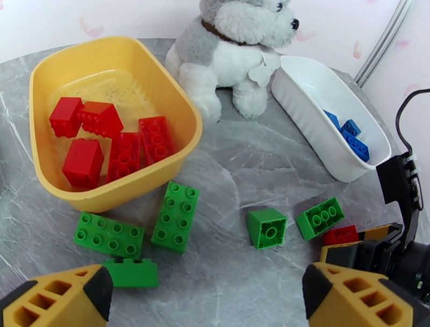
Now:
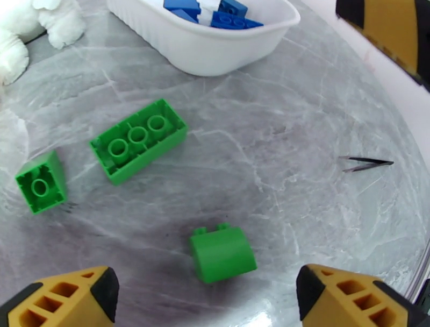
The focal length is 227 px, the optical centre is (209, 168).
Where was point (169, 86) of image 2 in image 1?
[324, 183]
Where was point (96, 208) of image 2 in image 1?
[293, 251]
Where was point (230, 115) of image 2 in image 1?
[350, 209]
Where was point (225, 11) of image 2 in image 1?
[348, 131]
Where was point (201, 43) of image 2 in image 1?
[355, 167]
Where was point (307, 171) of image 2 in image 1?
hidden
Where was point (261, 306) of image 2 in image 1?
hidden
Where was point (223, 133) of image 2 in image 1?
[348, 219]
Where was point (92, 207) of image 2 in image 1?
[291, 250]
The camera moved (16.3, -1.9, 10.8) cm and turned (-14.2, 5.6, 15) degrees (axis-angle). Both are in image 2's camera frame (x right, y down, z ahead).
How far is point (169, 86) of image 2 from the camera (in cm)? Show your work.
Same point in image 1: (324, 183)
Lens distortion: too large to triangulate
Depth by eye ≈ 19.1 cm
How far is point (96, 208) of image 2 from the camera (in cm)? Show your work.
Same point in image 1: (293, 251)
Lens distortion: too large to triangulate
Depth by eye ≈ 14.2 cm
